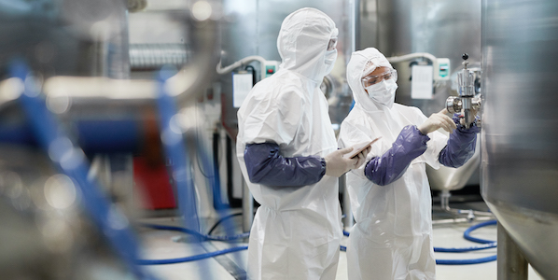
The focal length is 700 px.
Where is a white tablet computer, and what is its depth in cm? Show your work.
Pixel: (359, 148)
Endpoints: (343, 157), (381, 136)
Span in pixels = sqrt((381 - 343)^2 + (157 - 136)^2) = 43 px
Real span: about 18.7 cm
Depth = focal length * real span / span in pixels = 700 * 18.7 / 43 = 304.4 cm
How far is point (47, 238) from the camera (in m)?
1.938
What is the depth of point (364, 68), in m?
3.561
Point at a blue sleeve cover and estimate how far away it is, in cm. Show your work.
Pixel: (281, 166)
Endpoints: (244, 160), (325, 174)
Span in pixels = sqrt((325 - 244)^2 + (174 - 160)^2) = 82 px
Real span: about 34.3 cm
Depth = focal length * real span / span in pixels = 700 * 34.3 / 82 = 292.8 cm
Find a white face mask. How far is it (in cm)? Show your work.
Pixel: (383, 91)
Endpoints: (369, 94), (397, 88)
Span in pixels = sqrt((397 - 369)^2 + (94 - 88)^2) = 29 px
Real span: about 14.5 cm
Depth = focal length * real span / span in pixels = 700 * 14.5 / 29 = 350.0 cm
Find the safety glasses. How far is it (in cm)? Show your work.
Pixel: (379, 77)
Endpoints: (362, 82), (397, 73)
Span in pixels = sqrt((397 - 362)^2 + (82 - 73)^2) = 36 px
Real span: about 18.2 cm
Depth = focal length * real span / span in pixels = 700 * 18.2 / 36 = 353.9 cm
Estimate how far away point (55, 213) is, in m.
1.949
